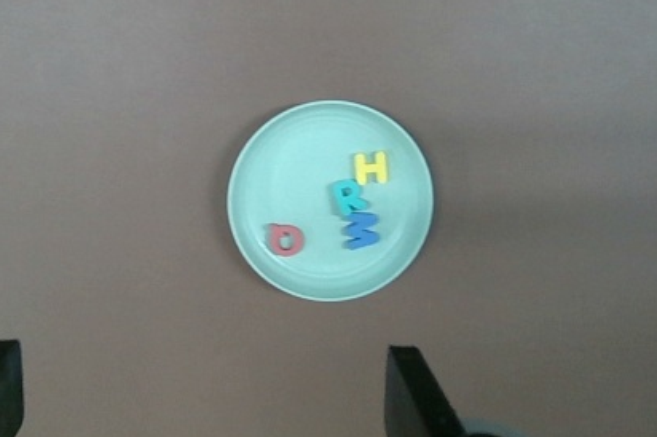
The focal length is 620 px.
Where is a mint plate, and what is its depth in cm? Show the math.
Pixel: (279, 174)
Opposite edges: (227, 200), (434, 200)
Span in the image = 434 - 227 = 207 px
Real span: about 20.1 cm
Depth = focal length * real span / span in the image = 620 * 20.1 / 207 = 60.2 cm
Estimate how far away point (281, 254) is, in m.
0.63
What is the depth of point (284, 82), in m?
0.62
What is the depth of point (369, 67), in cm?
61.4
